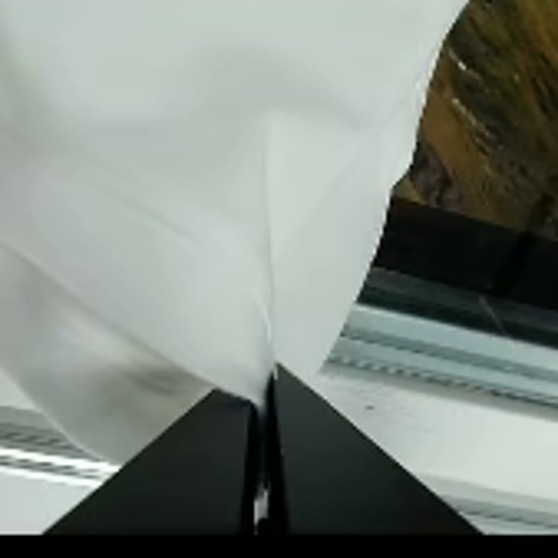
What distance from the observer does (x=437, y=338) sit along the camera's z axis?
0.44 m

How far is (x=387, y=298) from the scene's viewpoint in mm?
419

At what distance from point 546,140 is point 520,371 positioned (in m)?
0.14

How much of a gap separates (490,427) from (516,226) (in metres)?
0.14

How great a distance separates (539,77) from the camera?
0.37m

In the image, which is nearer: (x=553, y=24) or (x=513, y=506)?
(x=553, y=24)

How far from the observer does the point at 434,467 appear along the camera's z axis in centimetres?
48.0

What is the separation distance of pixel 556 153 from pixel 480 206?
0.146ft

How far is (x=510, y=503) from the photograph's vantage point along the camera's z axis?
0.50 m

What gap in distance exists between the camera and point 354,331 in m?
0.43

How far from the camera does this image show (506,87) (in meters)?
0.37

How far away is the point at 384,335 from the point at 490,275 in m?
0.07

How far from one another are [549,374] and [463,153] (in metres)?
0.16

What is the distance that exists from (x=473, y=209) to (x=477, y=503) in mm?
210

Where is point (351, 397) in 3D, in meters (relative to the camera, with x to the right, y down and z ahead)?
(0.043, 0.070, 0.448)

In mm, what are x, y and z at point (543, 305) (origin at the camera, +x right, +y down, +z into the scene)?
(149, 15, 432)

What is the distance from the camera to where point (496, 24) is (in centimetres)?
35.6

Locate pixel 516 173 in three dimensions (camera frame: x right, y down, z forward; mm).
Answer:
(121, -54, 391)

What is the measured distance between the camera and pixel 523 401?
462 millimetres
